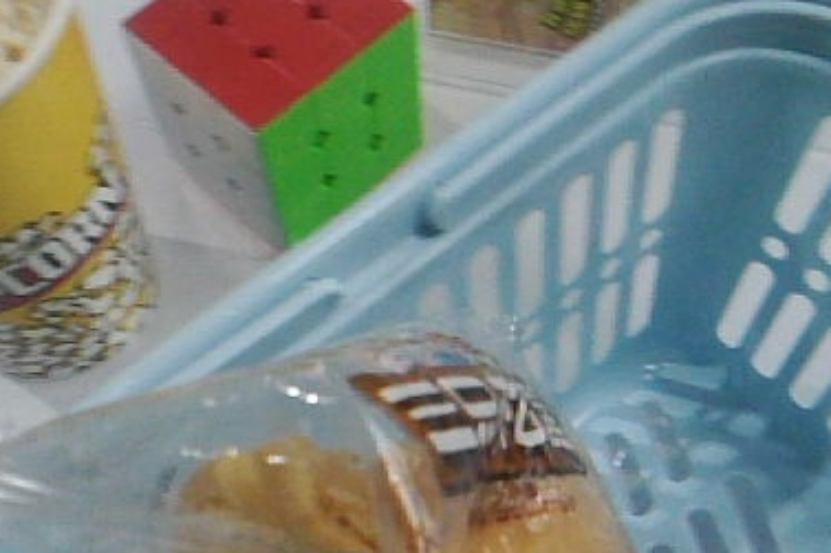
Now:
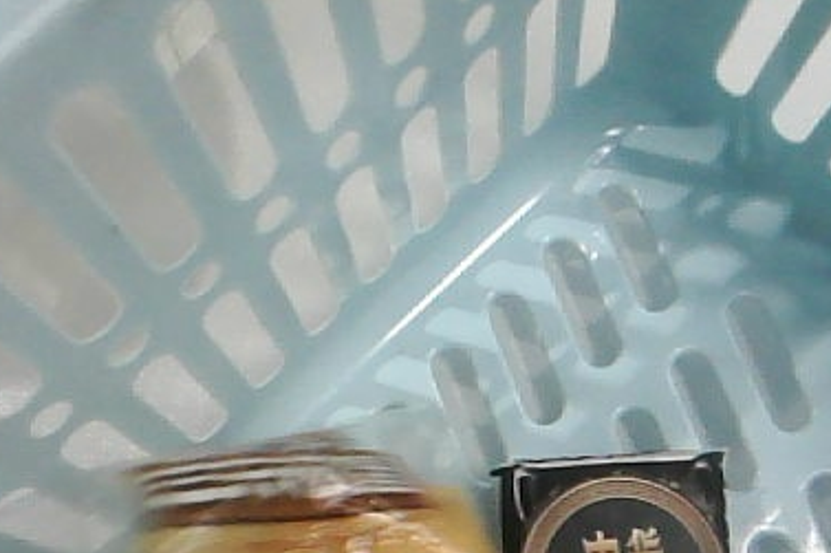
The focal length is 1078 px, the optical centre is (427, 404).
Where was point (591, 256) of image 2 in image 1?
[634, 445]
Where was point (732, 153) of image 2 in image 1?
[729, 383]
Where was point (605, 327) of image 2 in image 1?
[641, 490]
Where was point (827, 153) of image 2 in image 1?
[787, 384]
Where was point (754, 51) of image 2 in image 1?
[740, 321]
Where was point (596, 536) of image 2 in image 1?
out of view
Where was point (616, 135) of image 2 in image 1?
[652, 369]
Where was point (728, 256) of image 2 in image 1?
[726, 449]
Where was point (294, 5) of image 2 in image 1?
[481, 286]
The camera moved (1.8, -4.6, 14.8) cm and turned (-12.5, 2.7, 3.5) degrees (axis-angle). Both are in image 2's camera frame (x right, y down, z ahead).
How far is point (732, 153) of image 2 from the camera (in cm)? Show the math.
Match in image 1: (729, 383)
Lens distortion: small
With the camera's turn undone = (729, 383) rotated by (12.5, -2.7, -3.5) degrees = (674, 127)
Parallax in x = 674 - 732 = -58 px
Pixels from centre = 674 - 427 = 247 px
Depth = (focal length * move right - pixels from centre * move ahead) / parallax = (1078 * 1.8 - 247 * 14.8) / (-58) = (1940.4 - 3655.6) / (-58) = -1715.2 / (-58) = 29.6 cm
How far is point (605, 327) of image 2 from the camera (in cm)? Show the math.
Match in image 1: (641, 490)
Lens distortion: small
With the camera's turn undone = (641, 490) rotated by (12.5, -2.7, -3.5) degrees = (588, 242)
Parallax in y = 242 - 327 = -85 px
Pixels from centre = 242 - 404 = -162 px
Depth = (focal length * move down - pixels from centre * move ahead) / parallax = (1078 * (-4.6) - (-162) * 14.8) / (-85) = (-4958.8 - (-2397.6)) / (-85) = -2561.2 / (-85) = 30.1 cm
